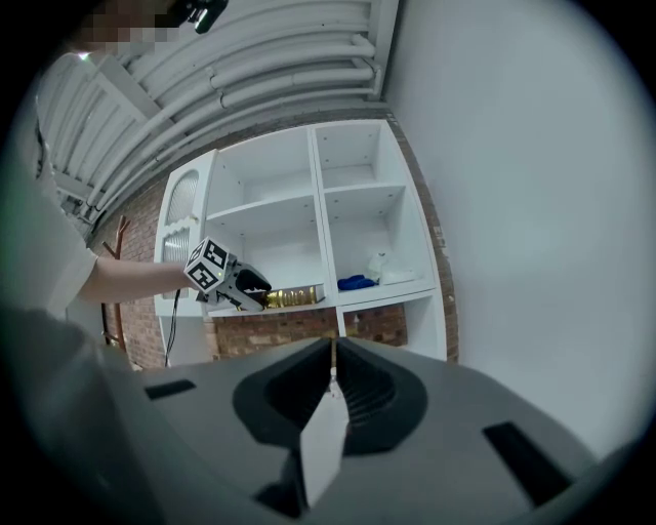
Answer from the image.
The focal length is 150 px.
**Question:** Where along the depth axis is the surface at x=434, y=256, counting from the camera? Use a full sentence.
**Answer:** Along the camera's viewing axis, the surface at x=434, y=256 is 38.6 cm out.

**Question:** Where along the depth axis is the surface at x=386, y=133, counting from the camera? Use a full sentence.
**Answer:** Along the camera's viewing axis, the surface at x=386, y=133 is 45.4 cm out.

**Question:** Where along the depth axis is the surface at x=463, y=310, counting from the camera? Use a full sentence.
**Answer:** Along the camera's viewing axis, the surface at x=463, y=310 is 58.5 cm out.

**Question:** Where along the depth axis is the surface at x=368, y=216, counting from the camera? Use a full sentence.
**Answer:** Along the camera's viewing axis, the surface at x=368, y=216 is 62.5 cm out.

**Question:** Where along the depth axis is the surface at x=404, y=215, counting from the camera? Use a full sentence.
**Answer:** Along the camera's viewing axis, the surface at x=404, y=215 is 47.0 cm out.

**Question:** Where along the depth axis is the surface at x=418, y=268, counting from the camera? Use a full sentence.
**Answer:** Along the camera's viewing axis, the surface at x=418, y=268 is 42.9 cm out.

